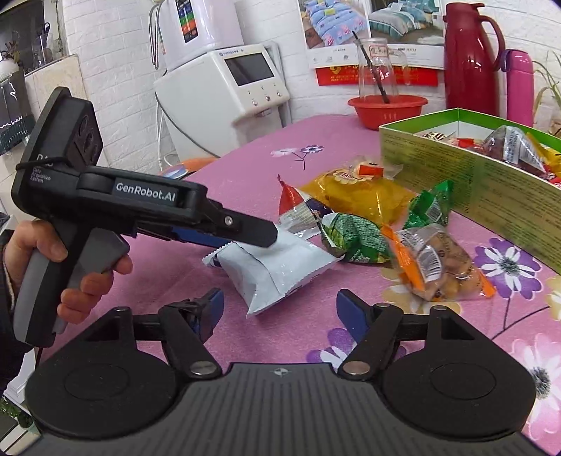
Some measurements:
I'd like to know which is nearer the camera: the orange-edged nut packet seen at (435,266) or the spot at pixel (334,67). orange-edged nut packet seen at (435,266)
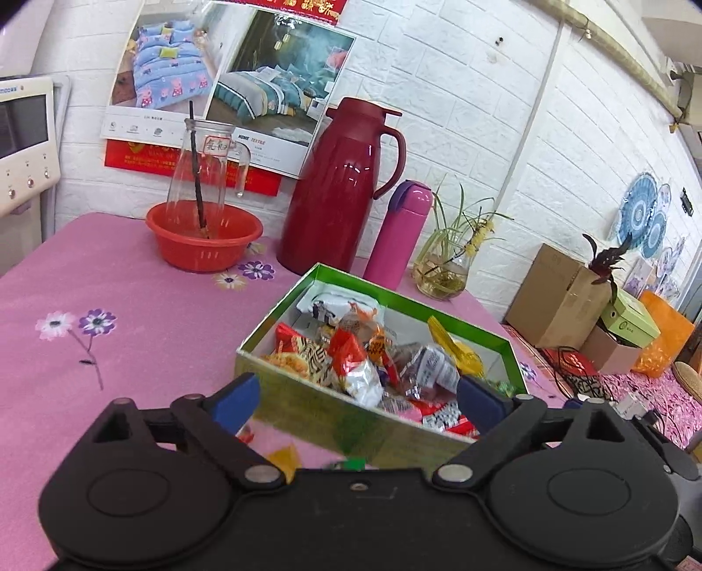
I'd like to know which is nearer the camera: the green box seen at (351,422) or the red jug seen at (347,189). green box
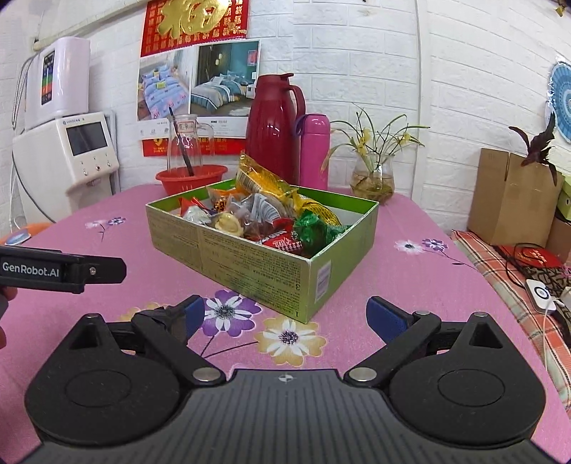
I'd like to know which is nearer the camera: the spot at pixel (295,279) or the spot at pixel (349,105). spot at pixel (295,279)
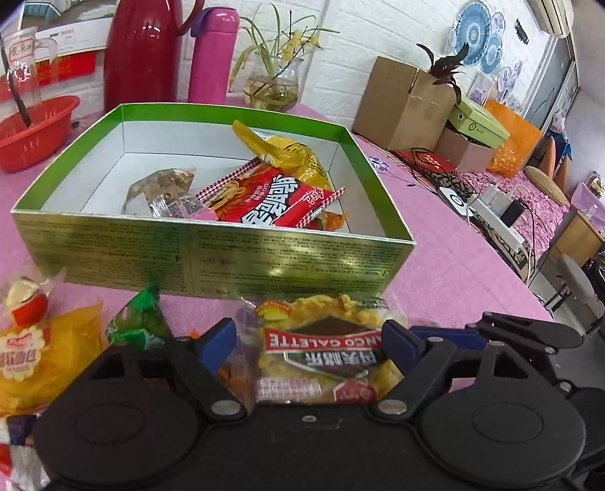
I'd like to know which is nearer the camera: the spot at pixel (250,268) or the spot at pixel (274,453). spot at pixel (274,453)
